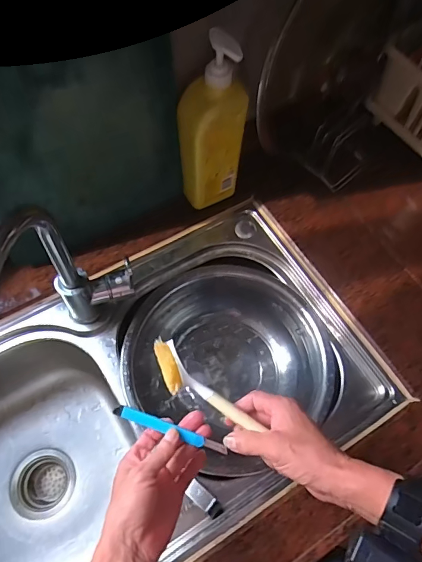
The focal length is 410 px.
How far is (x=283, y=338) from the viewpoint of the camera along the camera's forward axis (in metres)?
0.706

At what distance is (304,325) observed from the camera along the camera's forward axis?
68.4cm

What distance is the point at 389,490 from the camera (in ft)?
1.209

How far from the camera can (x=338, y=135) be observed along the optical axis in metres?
0.715

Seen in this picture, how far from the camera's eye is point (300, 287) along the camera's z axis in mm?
687

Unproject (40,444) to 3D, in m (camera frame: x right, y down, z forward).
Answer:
(-0.308, 0.295, 0.741)

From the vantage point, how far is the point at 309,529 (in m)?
0.510

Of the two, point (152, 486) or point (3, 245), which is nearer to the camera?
point (3, 245)

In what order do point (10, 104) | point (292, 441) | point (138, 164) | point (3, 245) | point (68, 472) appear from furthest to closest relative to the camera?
1. point (68, 472)
2. point (138, 164)
3. point (10, 104)
4. point (292, 441)
5. point (3, 245)

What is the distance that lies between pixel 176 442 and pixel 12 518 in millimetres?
431

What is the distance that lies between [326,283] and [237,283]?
14.8 cm

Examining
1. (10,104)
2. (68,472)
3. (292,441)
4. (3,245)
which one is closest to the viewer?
(3,245)

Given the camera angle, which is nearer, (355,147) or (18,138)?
(18,138)

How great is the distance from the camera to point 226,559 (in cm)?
50.0

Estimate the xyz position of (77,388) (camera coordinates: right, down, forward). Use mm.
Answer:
(-253, 205, 776)

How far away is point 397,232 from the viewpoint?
2.383 feet

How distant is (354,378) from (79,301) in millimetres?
428

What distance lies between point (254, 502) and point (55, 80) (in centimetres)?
57.5

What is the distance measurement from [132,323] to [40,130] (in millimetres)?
305

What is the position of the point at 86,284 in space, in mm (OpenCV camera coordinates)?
(-172, 5, 566)

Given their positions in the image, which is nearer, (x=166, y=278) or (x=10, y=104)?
(x=10, y=104)

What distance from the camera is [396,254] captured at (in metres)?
0.703
